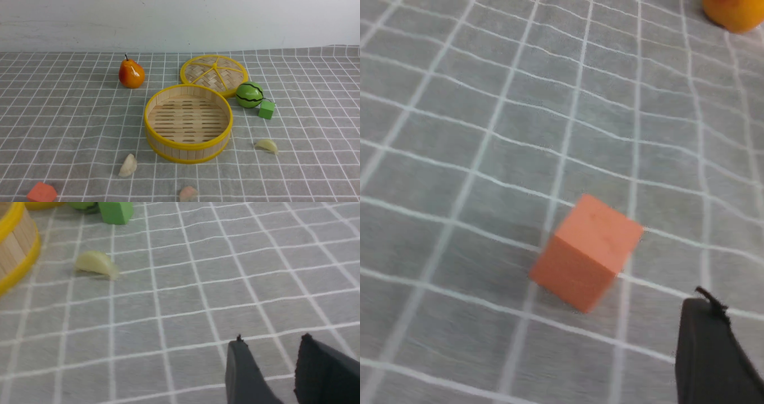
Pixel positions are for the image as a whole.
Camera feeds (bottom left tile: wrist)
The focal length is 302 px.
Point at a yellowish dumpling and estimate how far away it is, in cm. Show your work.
Pixel: (96, 263)
Edges: (77, 257), (118, 269)
Size in pixels = √((118 − 77)² + (269 − 257)²) = 43 px
Physical size ≈ 5.1 cm
Depth = focal length × physical size / size in pixels = 302 × 5.1 / 43 = 35.8 cm
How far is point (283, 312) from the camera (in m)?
0.279
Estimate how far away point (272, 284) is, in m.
0.307
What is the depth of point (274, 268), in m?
0.325
